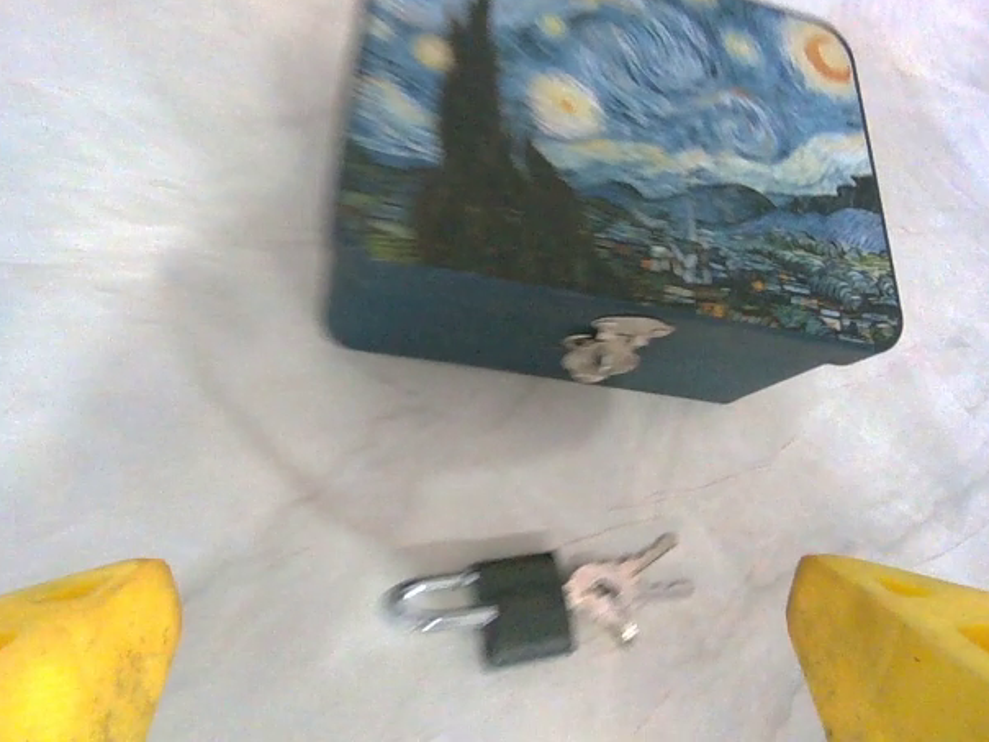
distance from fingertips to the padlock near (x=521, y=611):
11.4 cm
